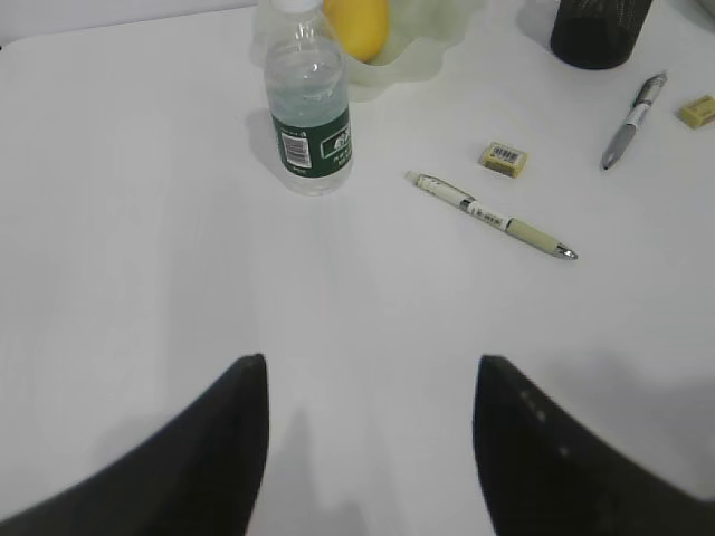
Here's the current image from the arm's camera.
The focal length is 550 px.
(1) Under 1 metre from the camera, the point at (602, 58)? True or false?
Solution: true
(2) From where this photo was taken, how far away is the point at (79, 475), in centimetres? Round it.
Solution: about 33 centimetres
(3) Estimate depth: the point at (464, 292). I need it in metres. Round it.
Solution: about 0.40 metres
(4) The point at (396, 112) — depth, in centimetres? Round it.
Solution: about 51 centimetres
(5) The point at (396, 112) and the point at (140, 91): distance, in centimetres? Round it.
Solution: about 25 centimetres
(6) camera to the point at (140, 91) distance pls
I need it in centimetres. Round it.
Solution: about 54 centimetres
